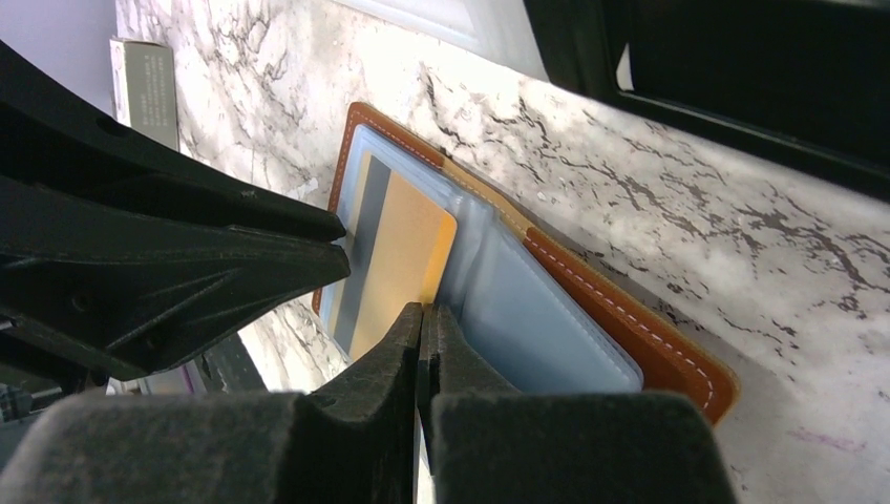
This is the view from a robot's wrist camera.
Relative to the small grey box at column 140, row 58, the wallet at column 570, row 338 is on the right in the image.
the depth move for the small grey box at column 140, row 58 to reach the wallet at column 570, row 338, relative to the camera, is closer
